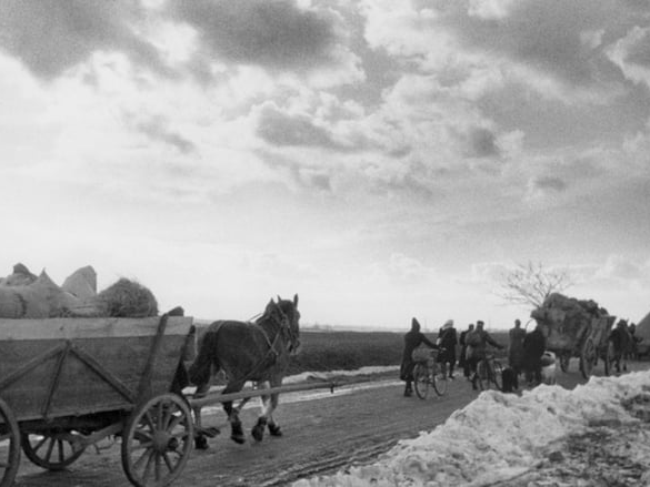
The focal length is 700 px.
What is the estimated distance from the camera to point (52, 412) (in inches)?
252

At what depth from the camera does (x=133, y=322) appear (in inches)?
277

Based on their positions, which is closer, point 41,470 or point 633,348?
point 41,470

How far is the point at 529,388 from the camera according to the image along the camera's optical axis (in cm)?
2033

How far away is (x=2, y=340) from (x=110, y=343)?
3.70 feet

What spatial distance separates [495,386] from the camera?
2290 centimetres

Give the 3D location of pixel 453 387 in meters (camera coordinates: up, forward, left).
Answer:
(-4.56, 22.10, -4.07)

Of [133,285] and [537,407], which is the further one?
[537,407]

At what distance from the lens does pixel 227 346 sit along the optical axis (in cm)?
1075

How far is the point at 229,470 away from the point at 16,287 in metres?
3.54

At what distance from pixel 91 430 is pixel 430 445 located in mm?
3725

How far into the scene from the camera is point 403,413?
14816 mm

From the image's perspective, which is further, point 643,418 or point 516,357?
point 516,357

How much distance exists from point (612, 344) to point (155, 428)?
88.2ft

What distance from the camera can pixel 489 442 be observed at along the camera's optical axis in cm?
852

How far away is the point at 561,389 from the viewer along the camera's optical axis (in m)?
12.3

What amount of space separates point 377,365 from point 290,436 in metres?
29.1

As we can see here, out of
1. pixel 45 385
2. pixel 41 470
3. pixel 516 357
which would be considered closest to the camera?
pixel 45 385

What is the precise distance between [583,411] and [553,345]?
14506 millimetres

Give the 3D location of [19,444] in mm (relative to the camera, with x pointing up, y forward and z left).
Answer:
(-1688, 5873, 2565)

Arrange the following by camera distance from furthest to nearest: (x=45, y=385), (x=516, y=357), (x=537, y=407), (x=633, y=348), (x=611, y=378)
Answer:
(x=633, y=348) → (x=516, y=357) → (x=611, y=378) → (x=537, y=407) → (x=45, y=385)

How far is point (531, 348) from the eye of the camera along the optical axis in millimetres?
19639

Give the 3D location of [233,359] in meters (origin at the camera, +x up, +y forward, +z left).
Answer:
(-1.78, 10.67, 1.39)
